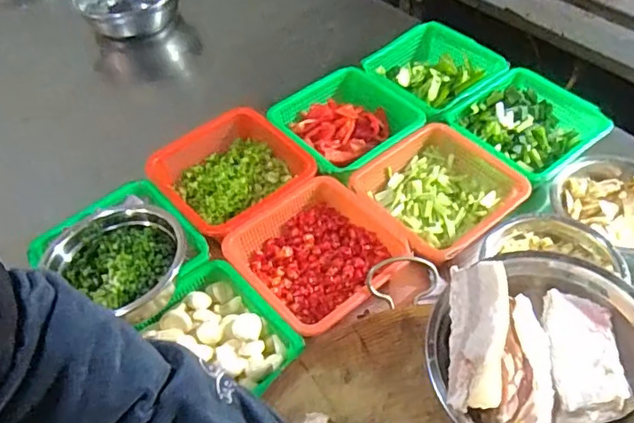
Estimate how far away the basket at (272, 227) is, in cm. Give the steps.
Edges: (270, 205), (366, 301)
True size ~ 16.3 cm
Apparent size = sqrt((366 - 270)**2 + (301 - 205)**2) = 136 px
Focal length ~ 540 px
Depth = focal length * true size / apparent size = 540 * 16.3 / 136 = 64.7 cm
